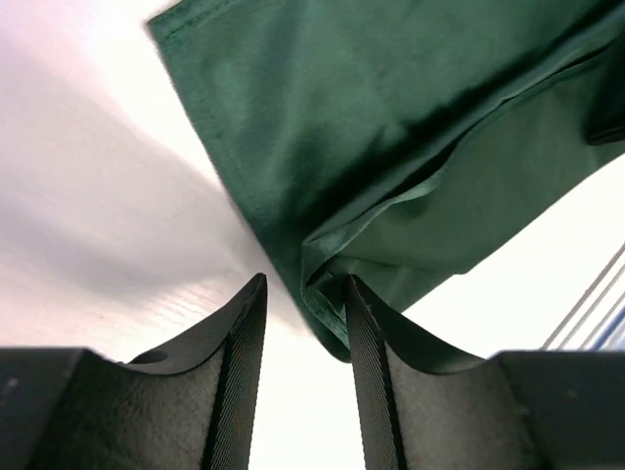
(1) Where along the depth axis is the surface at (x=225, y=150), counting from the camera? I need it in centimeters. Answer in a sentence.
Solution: It's roughly 14.2 centimeters from the lens.
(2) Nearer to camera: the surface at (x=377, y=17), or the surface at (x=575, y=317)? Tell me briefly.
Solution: Should be the surface at (x=377, y=17).
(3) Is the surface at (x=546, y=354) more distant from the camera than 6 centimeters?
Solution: no
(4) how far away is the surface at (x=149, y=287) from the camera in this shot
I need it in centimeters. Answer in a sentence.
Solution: It's about 14.8 centimeters away.
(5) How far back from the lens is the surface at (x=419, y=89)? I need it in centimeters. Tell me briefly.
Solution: 16.9 centimeters or so.
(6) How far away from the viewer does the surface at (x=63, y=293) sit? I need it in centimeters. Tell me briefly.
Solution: Roughly 13.5 centimeters.
